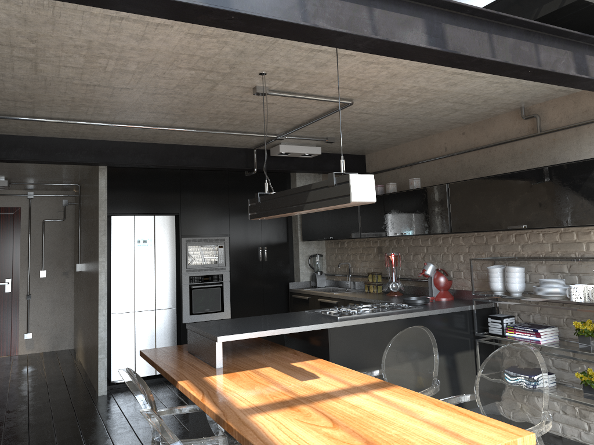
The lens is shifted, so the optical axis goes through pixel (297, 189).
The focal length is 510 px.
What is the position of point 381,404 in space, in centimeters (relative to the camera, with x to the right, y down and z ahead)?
(38, 97, 232)

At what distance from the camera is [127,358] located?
220 inches

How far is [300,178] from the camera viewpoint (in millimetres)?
6686

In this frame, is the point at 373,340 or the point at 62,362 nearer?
the point at 373,340

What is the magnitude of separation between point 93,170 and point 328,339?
149 inches

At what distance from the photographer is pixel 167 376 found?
10.1ft

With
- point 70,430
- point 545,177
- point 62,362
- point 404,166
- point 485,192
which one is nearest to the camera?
point 545,177

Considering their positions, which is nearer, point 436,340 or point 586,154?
point 586,154

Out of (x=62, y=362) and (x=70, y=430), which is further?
(x=62, y=362)

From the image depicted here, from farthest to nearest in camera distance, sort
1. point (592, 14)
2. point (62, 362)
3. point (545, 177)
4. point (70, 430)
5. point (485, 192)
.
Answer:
point (62, 362) > point (70, 430) > point (485, 192) > point (545, 177) > point (592, 14)

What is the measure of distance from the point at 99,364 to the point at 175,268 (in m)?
1.27

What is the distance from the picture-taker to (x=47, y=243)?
8011 millimetres

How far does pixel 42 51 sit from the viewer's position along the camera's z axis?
2568 mm

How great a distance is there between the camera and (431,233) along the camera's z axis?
14.6 ft

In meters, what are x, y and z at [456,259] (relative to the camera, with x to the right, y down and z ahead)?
(1.45, 0.64, 4.69)

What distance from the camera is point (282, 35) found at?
6.37ft

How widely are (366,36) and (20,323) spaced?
769 cm

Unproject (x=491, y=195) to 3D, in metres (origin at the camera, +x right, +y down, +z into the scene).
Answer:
(1.47, 0.05, 3.86)

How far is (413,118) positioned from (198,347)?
2463 millimetres

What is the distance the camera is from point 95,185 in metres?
5.80

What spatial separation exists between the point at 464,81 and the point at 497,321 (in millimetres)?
1890

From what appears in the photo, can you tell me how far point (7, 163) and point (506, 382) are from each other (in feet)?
17.6

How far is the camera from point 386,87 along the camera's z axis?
3382mm
